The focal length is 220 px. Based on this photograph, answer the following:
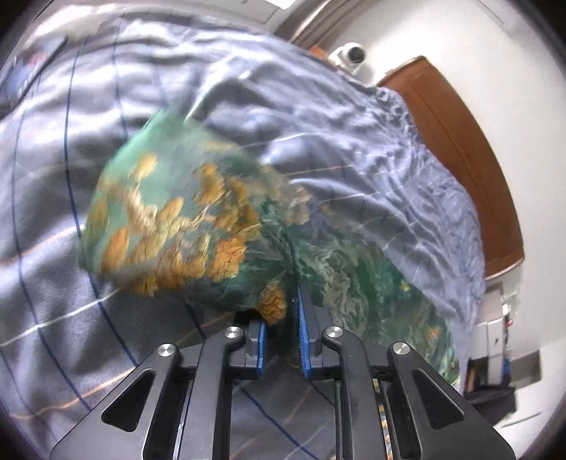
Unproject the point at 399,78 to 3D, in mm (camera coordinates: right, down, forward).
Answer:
(900, -1188, 1162)

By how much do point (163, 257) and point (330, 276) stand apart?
12.1 cm

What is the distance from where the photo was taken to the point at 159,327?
0.11m

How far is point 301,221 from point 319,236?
2.0cm

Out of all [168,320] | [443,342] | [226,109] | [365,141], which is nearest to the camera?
[168,320]

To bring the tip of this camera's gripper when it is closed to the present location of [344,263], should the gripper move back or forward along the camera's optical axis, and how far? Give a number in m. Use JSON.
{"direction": "forward", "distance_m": 0.054}

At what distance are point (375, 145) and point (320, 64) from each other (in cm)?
31.3

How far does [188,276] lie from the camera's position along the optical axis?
90 mm

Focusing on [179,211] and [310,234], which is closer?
[179,211]

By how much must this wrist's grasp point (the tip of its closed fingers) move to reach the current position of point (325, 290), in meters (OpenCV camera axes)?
(0.032, 0.006, 0.023)

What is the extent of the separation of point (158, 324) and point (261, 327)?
2.78 inches

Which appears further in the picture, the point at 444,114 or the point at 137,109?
the point at 444,114

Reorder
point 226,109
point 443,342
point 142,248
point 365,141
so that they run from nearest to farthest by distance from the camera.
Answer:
point 142,248 < point 226,109 < point 443,342 < point 365,141

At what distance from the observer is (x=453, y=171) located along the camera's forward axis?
3.769 feet

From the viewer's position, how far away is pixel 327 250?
177mm

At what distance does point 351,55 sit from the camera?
1.27 m

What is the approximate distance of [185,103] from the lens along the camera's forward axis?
0.18m

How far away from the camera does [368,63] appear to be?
4.503 feet

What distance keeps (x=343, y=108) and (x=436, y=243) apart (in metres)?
0.52

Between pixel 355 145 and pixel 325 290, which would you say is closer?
pixel 325 290

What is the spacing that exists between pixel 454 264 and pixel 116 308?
3.829 ft

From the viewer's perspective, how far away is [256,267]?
0.11 meters

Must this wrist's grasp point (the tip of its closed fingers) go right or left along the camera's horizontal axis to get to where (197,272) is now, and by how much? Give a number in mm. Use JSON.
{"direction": "left", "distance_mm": 37}

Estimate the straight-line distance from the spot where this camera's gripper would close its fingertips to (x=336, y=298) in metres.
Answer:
0.05

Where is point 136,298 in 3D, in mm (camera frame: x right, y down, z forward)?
(-86, 38, 105)

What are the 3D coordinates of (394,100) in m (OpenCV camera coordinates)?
(0.691, -0.816, 1.013)

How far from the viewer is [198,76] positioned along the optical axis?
0.643 ft
